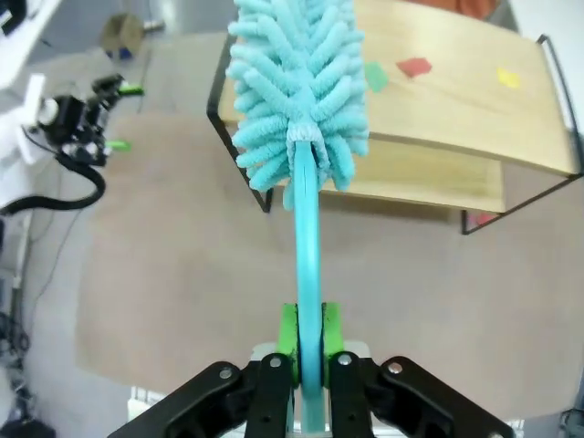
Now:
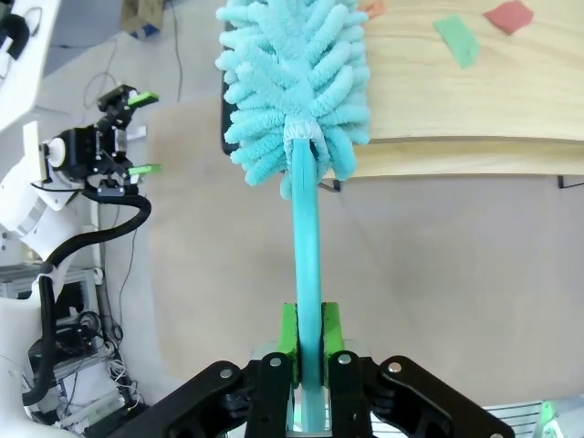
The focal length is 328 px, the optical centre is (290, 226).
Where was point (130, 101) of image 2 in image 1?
[121, 88]
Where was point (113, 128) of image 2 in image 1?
[100, 106]
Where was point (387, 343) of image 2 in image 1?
hidden
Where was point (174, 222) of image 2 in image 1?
[116, 216]
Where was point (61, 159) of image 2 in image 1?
[51, 117]
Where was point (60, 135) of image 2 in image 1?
[55, 98]
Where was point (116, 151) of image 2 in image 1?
[98, 125]
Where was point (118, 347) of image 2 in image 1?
[22, 357]
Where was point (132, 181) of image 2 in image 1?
[105, 152]
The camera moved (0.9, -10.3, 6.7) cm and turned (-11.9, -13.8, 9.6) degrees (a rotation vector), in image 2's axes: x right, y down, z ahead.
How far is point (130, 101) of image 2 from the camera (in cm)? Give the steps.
Same point in image 1: (121, 88)
Lens distortion: too large to triangulate
Estimated depth ~ 37.7 cm
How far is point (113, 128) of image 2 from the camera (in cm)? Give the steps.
Same point in image 1: (100, 106)
Lens distortion: too large to triangulate
Estimated depth ~ 38.8 cm
